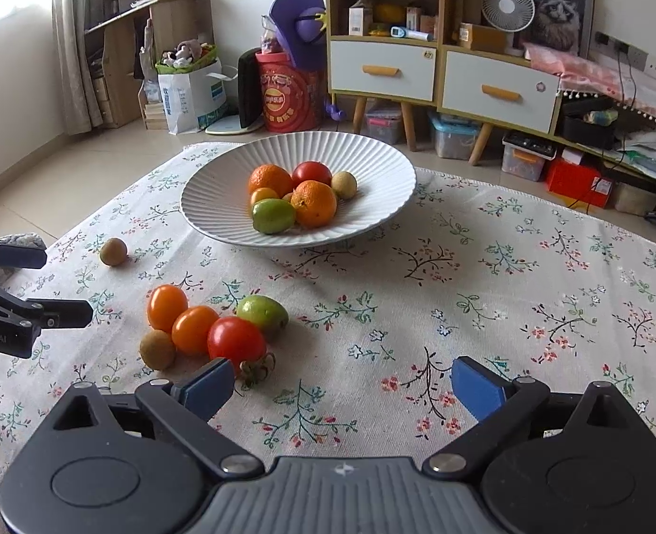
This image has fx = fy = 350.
Of the surface at (x=411, y=267) and the surface at (x=608, y=405), the more remote from the camera is the surface at (x=411, y=267).
The segment joining the surface at (x=379, y=241) and the surface at (x=411, y=267) has a length of 38mm.
The surface at (x=290, y=292) appears at a camera distance of 247mm.
Relative to the camera, the surface at (x=497, y=445) sits at a depth of 58mm.
Of the surface at (x=123, y=311) and the surface at (x=101, y=210), the one nearer the lens is the surface at (x=123, y=311).
From the lens, the surface at (x=379, y=241) is about 287mm away.
The Euclidean distance from the surface at (x=101, y=210) to the surface at (x=497, y=445) measures 462mm.
The distance of the surface at (x=290, y=292) from the surface at (x=123, y=311) is about 137mm.
